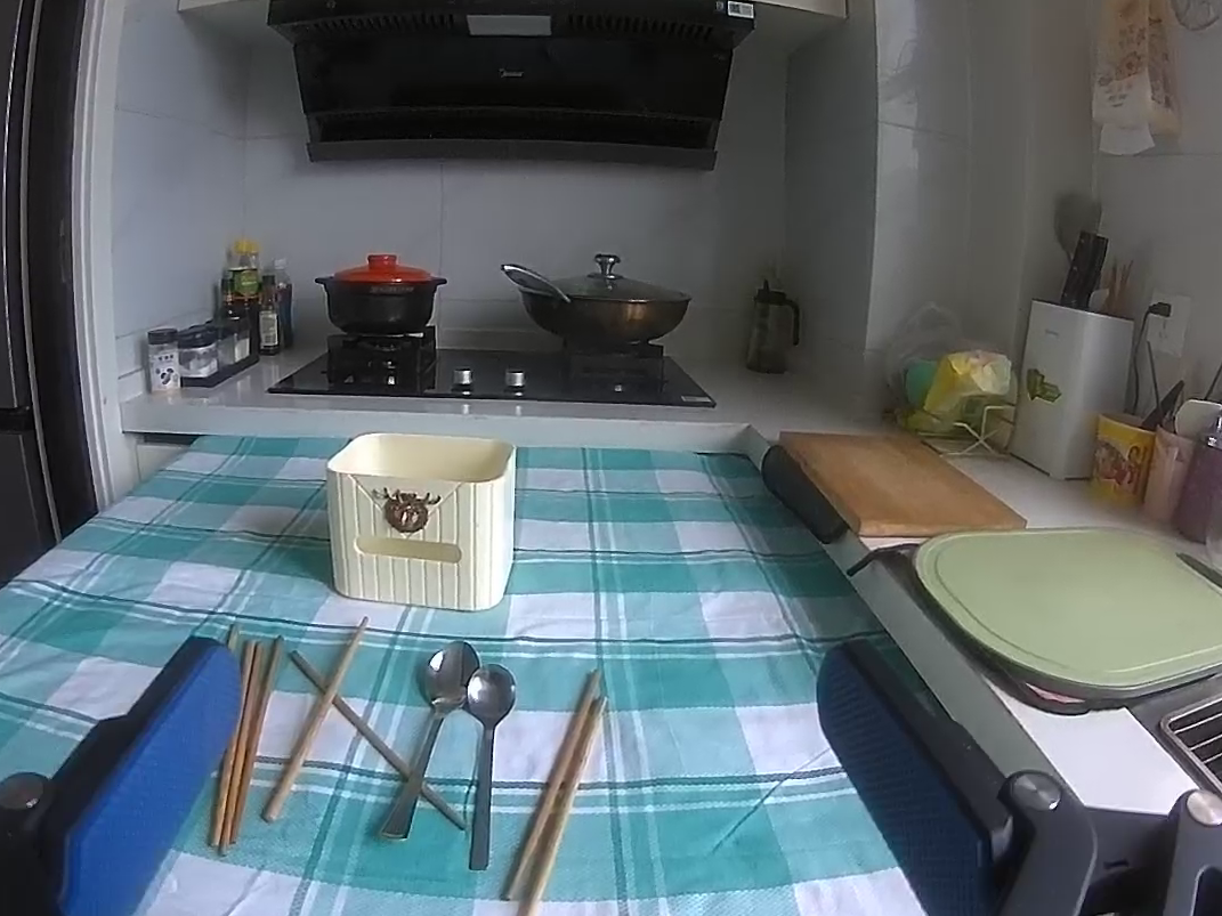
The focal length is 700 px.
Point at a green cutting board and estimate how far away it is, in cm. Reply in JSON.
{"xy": [1098, 615], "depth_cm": 43.6}
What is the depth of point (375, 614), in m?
0.611
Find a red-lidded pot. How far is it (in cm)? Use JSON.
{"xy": [379, 296], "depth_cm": 124.4}
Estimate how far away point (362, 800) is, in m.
0.388
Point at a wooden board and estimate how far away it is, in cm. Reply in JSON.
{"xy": [904, 484], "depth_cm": 72.6}
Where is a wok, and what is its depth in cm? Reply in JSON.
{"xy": [607, 313], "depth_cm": 118.9}
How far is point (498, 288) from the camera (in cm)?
157.2
